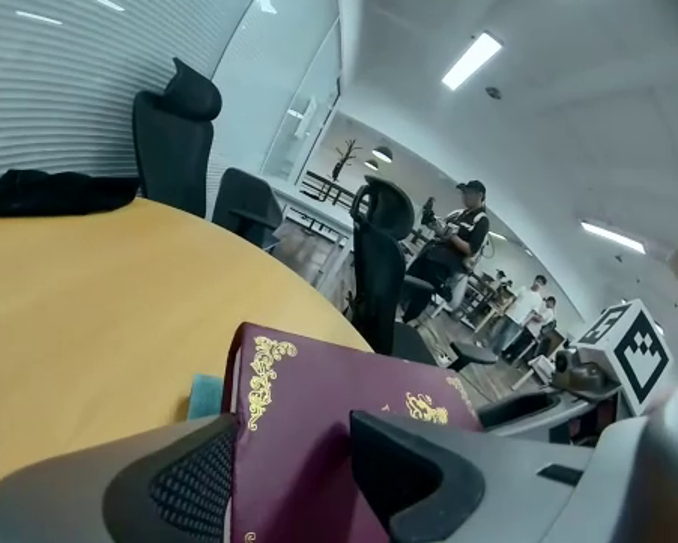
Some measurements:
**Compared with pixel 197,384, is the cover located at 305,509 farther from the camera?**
nope

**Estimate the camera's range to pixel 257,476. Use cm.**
6.3 centimetres

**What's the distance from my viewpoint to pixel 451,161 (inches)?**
144.6 inches

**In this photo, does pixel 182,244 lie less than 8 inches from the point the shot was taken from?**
nope

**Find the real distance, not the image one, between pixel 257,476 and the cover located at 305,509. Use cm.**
2.5 centimetres

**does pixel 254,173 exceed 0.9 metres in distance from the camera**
yep

